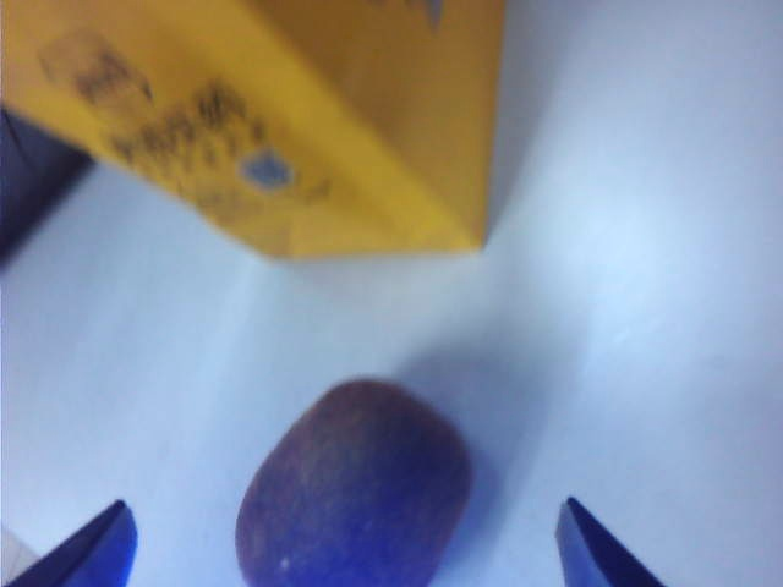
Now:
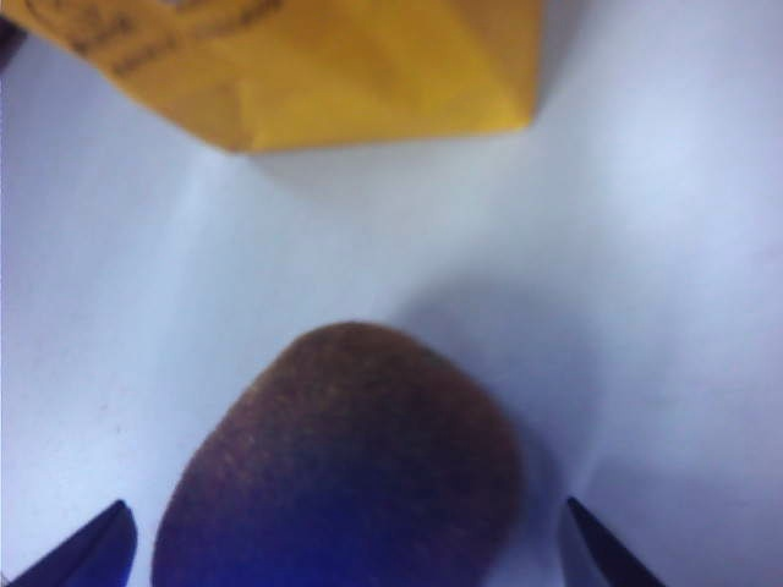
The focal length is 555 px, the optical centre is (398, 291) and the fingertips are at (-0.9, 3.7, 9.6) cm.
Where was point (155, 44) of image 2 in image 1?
[249, 210]
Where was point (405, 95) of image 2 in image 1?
[400, 234]
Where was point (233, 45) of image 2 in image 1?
[295, 211]
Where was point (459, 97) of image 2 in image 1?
[434, 235]
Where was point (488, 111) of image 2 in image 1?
[453, 243]
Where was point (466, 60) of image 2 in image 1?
[438, 217]
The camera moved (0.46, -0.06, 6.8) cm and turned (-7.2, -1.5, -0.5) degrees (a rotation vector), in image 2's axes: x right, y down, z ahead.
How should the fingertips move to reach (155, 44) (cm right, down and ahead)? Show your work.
Match in image 1: (249, 210)
Lens distortion: small
Corrected for the turn = (249, 210) rotated by (7.2, 1.5, 0.5) degrees = (262, 137)
Shift in x = 262 - 155 = 107 px
Pixels from centre = 262 - 398 = -136 px
Depth = (focal length * move right - pixels from centre * move ahead) / shift = (555 * 0.46 - (-136) * 6.8) / 107 = (255.3 - (-924.8)) / 107 = 1180.1 / 107 = 11.0 cm
Right of the camera = (x - centre x) * depth / focal length = (155 - 398) * 11.0 / 555 = -4.8 cm
Down from the camera = (y - centre y) * depth / focal length = (44 - 291) * 11.0 / 555 = -4.9 cm
Offset = (right, down, depth) - fingertips = (-4.8, -4.9, 11.0) - (-0.9, 3.7, 9.6) = (-3.9, -8.6, 1.4) cm
Would the fingertips close on that exact spot? no
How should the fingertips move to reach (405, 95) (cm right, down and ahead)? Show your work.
Match in image 1: (400, 234)
Lens distortion: small
Corrected for the turn = (400, 234) rotated by (7.2, 1.5, 0.5) degrees = (416, 162)
Shift in y = 162 - 95 = 67 px
Pixels from centre = 162 - 291 = -129 px
Depth = (focal length * move down - pixels from centre * move ahead) / shift = (555 * (-0.06) - (-129) * 6.8) / 67 = (-33.3 - (-877.2)) / 67 = 843.9 / 67 = 12.6 cm
Right of the camera = (x - centre x) * depth / focal length = (405 - 398) * 12.6 / 555 = 0.2 cm
Down from the camera = (y - centre y) * depth / focal length = (95 - 291) * 12.6 / 555 = -4.4 cm
Offset = (right, down, depth) - fingertips = (0.2, -4.4, 12.6) - (-0.9, 3.7, 9.6) = (1.1, -8.1, 3.0) cm
Would the fingertips close on that exact spot? no
